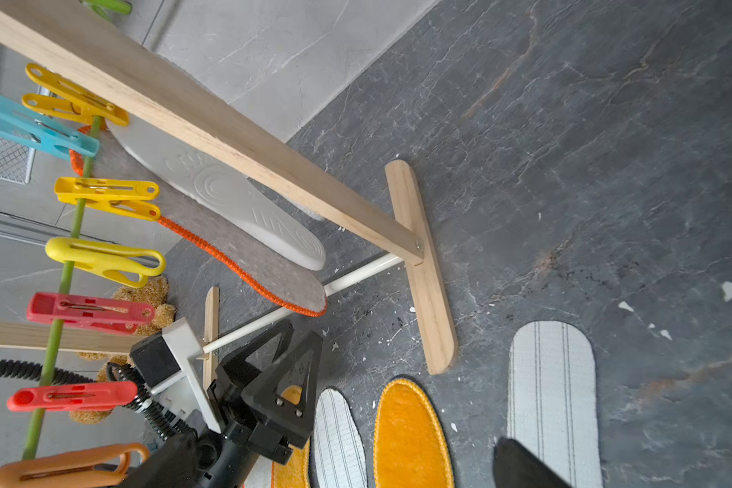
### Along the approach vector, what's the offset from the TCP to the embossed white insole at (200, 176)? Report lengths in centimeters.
21.4cm

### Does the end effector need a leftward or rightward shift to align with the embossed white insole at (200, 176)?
left

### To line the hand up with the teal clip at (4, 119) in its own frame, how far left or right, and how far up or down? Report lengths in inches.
left: 8.0in, then up: 3.3in

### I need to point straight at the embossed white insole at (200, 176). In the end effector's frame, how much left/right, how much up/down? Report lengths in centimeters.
left: 13.2cm, then up: 4.0cm

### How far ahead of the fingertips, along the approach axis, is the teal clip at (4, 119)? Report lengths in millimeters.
136mm

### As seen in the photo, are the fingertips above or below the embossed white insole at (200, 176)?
below

